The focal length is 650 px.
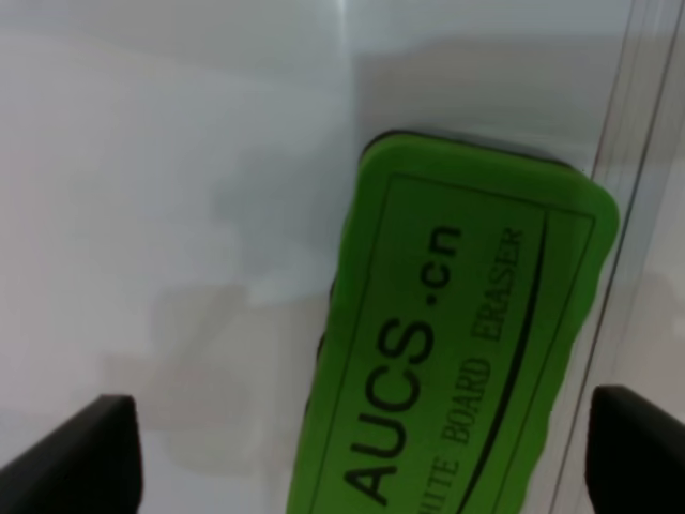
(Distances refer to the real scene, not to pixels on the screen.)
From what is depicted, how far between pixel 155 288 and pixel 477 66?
10.1 centimetres

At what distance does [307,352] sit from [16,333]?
82 millimetres

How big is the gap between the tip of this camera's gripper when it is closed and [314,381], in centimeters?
4.1

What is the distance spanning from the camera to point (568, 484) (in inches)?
7.59

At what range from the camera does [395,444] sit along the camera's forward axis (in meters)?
0.16

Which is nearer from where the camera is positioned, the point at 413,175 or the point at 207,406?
the point at 413,175

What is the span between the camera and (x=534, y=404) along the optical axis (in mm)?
157

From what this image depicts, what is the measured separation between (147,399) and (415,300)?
90 mm

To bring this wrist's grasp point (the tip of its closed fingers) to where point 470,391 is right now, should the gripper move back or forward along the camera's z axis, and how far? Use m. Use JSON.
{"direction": "forward", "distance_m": 0.037}

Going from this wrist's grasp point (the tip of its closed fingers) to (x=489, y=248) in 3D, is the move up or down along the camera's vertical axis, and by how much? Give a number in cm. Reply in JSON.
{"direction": "up", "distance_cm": 3.2}

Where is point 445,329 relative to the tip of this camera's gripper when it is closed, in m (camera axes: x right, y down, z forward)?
(0.021, -0.013, 0.032)

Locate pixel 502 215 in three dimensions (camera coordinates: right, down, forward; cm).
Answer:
(3.5, -1.0, 14.4)

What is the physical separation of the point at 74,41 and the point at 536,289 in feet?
0.41

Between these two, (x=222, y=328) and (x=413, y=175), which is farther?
(x=222, y=328)

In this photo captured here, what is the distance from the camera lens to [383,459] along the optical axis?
0.16 m

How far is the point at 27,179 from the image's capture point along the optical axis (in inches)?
6.67

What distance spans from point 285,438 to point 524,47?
4.91 inches

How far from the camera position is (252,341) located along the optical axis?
18.2 centimetres

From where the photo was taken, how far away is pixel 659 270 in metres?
0.17

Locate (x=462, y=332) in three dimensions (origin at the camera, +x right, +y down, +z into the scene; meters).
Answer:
(0.027, 0.017, 0.152)

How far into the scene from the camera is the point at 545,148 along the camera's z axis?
0.16 metres

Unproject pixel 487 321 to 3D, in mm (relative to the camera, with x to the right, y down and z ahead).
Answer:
(33, 15, 151)

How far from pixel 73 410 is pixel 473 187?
0.438ft

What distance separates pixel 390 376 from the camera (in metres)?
0.16
